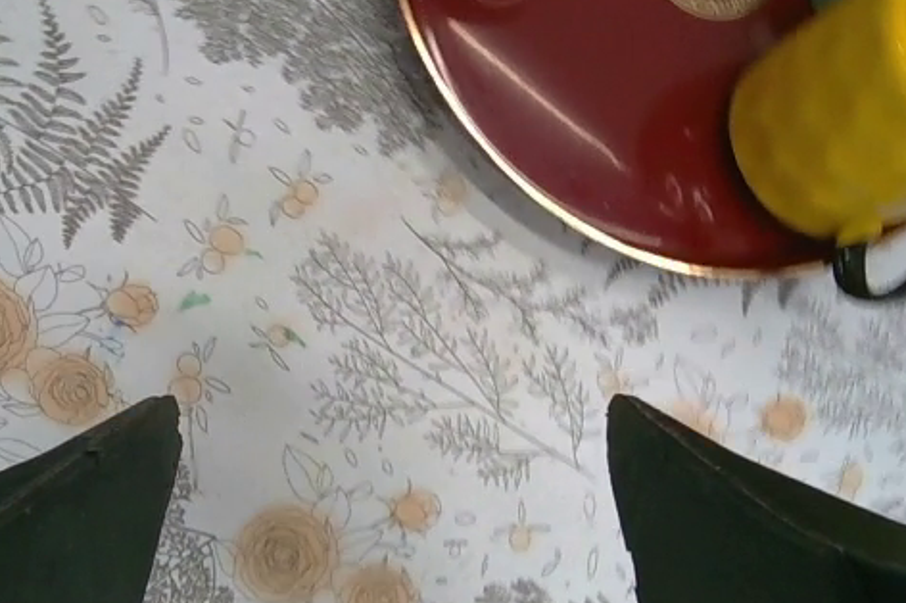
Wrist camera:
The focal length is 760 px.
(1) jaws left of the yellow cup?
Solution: yes
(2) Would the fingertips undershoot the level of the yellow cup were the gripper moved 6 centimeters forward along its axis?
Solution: yes
